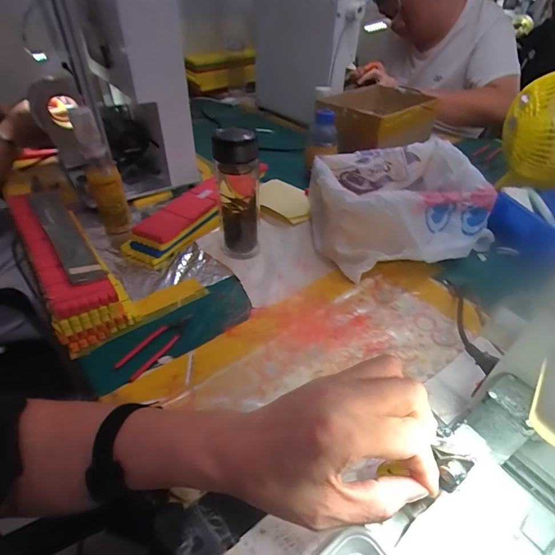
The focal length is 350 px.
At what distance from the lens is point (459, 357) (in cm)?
45.7

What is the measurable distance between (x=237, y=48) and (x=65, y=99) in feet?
4.77

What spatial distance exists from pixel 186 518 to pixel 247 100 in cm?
198.3

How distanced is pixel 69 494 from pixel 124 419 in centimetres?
8.2

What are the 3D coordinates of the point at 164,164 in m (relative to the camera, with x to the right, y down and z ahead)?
(-0.315, -0.314, 0.985)

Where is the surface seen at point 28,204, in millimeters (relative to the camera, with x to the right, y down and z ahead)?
(-502, -148, 713)

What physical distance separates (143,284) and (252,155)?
0.915 ft

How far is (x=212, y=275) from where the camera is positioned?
1.992 ft

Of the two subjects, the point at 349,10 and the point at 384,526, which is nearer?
the point at 384,526

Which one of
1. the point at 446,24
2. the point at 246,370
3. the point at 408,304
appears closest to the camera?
the point at 246,370

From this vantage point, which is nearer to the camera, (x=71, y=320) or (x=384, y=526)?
(x=384, y=526)

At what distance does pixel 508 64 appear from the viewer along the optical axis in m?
1.17

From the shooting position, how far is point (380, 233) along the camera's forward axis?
521 millimetres

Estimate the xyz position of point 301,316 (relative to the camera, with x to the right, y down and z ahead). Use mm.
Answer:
(35, 56, 509)

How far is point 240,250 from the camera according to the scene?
64.4 centimetres

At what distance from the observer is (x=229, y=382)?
43.4 centimetres

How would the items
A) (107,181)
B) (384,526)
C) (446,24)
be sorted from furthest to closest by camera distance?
(446,24) → (107,181) → (384,526)

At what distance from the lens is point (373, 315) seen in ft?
1.70

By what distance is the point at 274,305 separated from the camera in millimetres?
530

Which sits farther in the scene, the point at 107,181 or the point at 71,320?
the point at 107,181

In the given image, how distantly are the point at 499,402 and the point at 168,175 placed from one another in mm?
951

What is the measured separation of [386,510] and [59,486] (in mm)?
272

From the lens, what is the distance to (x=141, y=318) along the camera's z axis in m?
0.53
